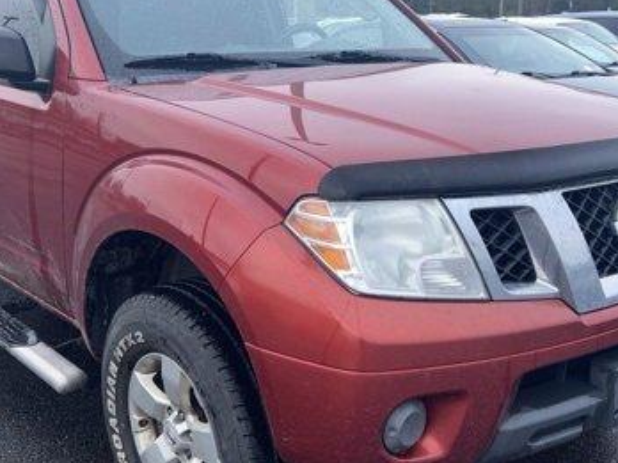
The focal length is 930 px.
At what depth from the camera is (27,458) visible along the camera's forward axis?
336 cm

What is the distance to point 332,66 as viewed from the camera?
10.8ft

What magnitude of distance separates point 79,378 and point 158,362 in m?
0.50

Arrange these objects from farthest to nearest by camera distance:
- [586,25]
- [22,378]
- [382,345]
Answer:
[586,25] > [22,378] > [382,345]

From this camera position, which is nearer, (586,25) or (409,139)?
(409,139)

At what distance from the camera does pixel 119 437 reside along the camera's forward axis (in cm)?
288

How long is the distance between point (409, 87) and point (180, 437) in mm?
1280

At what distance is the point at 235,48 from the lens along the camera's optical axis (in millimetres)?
3277

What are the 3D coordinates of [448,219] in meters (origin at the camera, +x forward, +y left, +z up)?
(2.20, -0.33, 0.03)

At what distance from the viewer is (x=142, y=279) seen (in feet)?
9.67

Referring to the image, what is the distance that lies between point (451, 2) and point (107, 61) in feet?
214

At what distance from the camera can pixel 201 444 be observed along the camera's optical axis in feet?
8.34

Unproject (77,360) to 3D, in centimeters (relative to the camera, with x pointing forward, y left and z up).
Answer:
(424, 107, -60)

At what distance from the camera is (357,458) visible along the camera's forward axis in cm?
217

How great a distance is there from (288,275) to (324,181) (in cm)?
23

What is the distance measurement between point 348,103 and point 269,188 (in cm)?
53

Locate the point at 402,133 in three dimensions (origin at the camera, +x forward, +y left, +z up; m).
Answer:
(2.38, -0.24, 0.25)

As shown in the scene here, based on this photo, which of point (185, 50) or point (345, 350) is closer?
point (345, 350)

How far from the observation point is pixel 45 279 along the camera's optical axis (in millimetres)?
3286

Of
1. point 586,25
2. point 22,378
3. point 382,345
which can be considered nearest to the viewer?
point 382,345

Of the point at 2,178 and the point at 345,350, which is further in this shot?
the point at 2,178

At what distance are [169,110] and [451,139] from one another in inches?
31.6

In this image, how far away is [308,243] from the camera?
2.17 m
